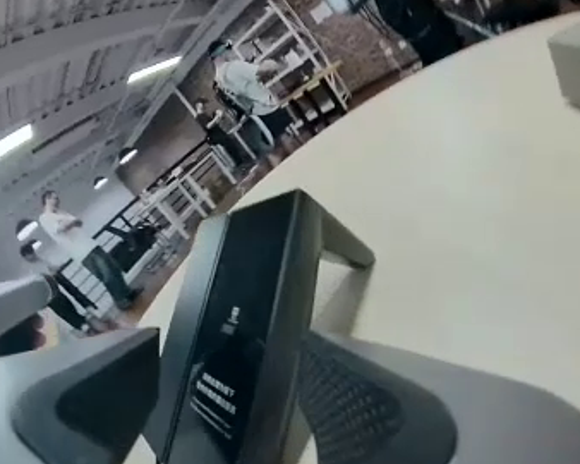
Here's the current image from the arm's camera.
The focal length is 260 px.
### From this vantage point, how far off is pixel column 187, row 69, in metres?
4.367

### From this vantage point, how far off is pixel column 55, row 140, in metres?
3.041

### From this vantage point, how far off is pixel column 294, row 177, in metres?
0.485

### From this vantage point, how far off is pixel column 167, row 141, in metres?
5.015

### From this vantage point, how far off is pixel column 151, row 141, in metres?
5.004

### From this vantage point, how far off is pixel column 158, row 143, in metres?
5.036

